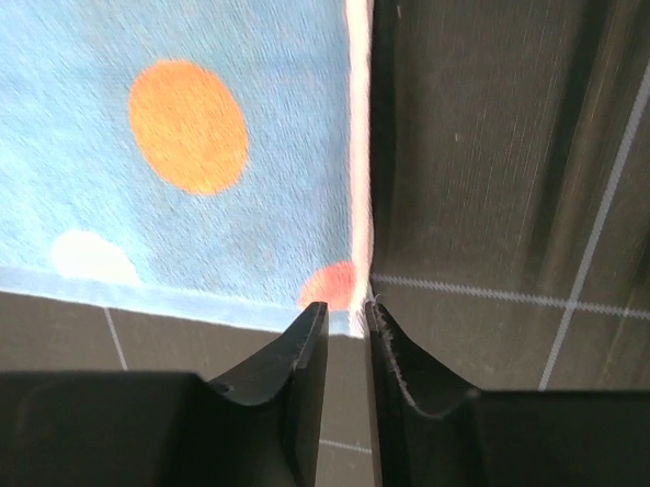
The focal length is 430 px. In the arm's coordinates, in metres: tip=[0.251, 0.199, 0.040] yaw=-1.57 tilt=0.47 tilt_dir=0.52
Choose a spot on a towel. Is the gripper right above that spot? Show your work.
Towel: at (183, 137)
Where the gripper would land: (359, 283)
Offset right in the image ≈ -0.065 m
Offset up in the image ≈ 0.053 m
Image right, in the arm's axes = (cos(yaw), sin(yaw)) = (cos(-1.57), sin(-1.57)) = (0.001, -1.000)
Image up, in the arm's axes = (-sin(yaw), cos(yaw)) = (1.000, 0.001)
Move = offset right × image right + offset up × image up = -0.065 × (0.001, -1.000) + 0.053 × (1.000, 0.001) = (0.053, 0.065) m
Goal = tip + move = (0.251, 0.199) + (0.053, 0.065) = (0.304, 0.264) m
Distance to move = √(0.053² + 0.065²) = 0.084 m
Lined up (within 0.02 m)? 0.084 ≥ 0.02, so no
